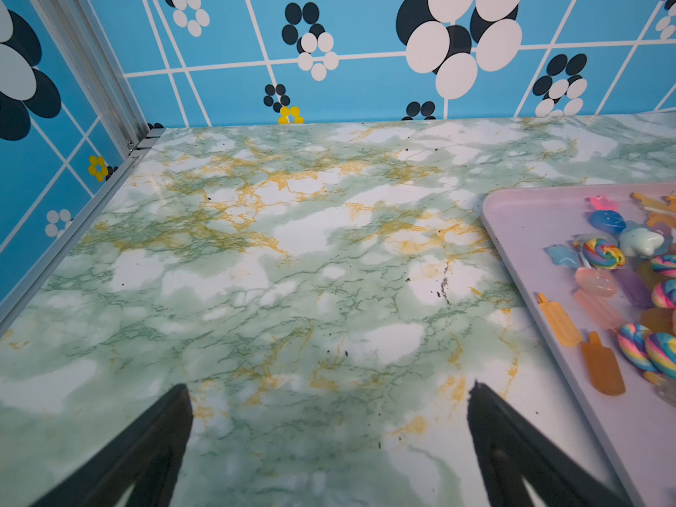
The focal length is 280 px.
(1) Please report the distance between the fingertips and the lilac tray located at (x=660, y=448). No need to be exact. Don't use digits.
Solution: Nineteen centimetres.
